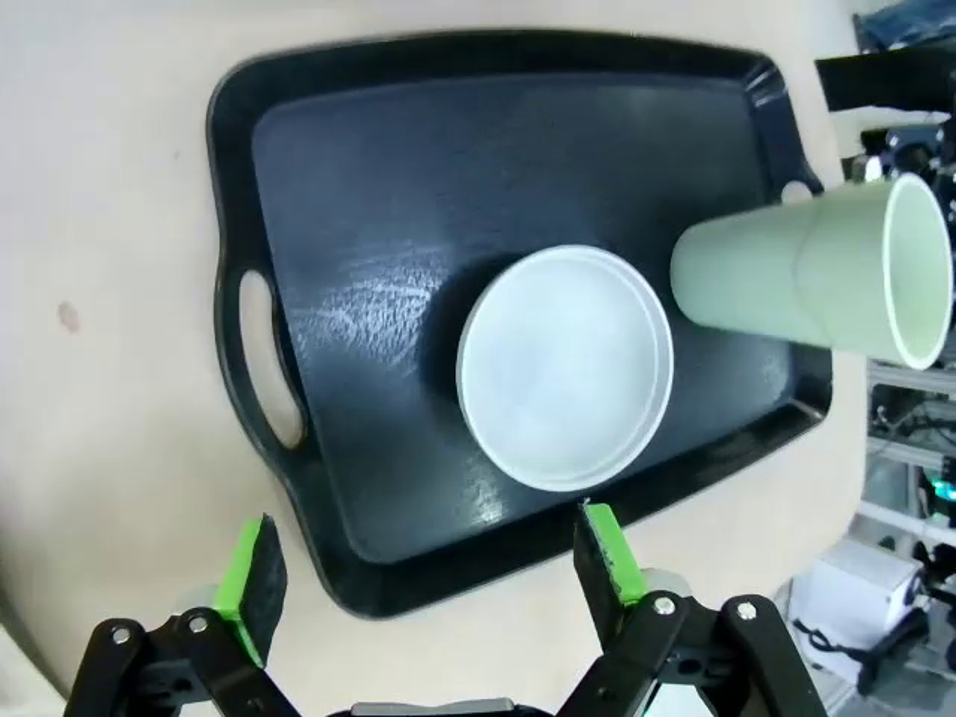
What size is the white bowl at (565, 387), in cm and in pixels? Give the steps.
True size ≈ 11.5 cm
Edge pixels: (564, 245), (564, 492)
Size in pixels = 492 - 245 = 247 px
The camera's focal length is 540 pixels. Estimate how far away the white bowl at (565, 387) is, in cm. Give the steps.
Distance from the camera = focal length · true size / size in pixels = 540 · 11.5 / 247 = 25.1 cm
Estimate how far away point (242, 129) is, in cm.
23.2
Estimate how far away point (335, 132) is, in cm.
25.4
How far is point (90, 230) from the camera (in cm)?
22.0
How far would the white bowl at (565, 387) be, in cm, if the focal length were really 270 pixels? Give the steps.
Distance from the camera = focal length · true size / size in pixels = 270 · 11.5 / 247 = 12.6 cm
